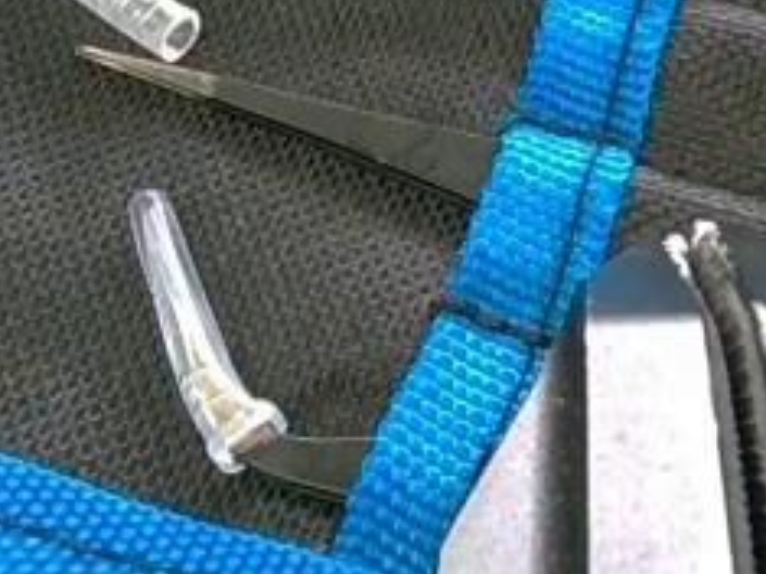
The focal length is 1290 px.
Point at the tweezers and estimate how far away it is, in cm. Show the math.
Pixel: (444, 158)
Opposite edges: (127, 52), (486, 172)
Span in pixels = sqrt((486 - 127)**2 + (172 - 52)**2) = 379 px
True span ~ 3.6 cm
Distance = focal length * true span / span in pixels = 1290 * 3.6 / 379 = 12.3 cm
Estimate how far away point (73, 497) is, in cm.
10.1
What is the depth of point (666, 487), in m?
0.065
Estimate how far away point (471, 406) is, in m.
0.103
